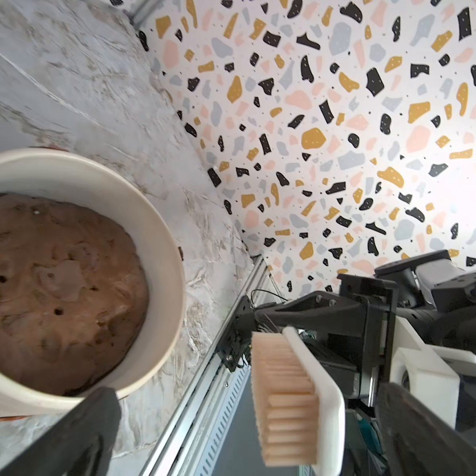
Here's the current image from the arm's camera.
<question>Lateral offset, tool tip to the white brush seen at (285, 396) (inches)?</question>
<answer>right 0.5</answer>
